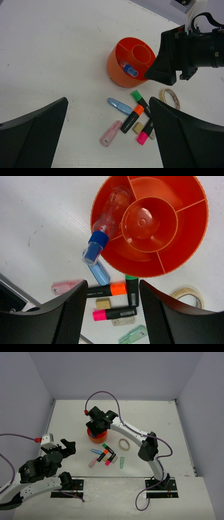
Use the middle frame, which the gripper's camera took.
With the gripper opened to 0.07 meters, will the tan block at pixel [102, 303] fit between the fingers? yes
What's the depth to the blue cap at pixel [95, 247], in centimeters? approximately 16.5 centimeters
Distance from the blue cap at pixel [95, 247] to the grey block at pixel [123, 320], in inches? approximately 9.2 inches
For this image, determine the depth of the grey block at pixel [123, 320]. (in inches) approximately 13.0 inches
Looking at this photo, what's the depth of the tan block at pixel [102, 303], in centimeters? approximately 31.8 centimeters
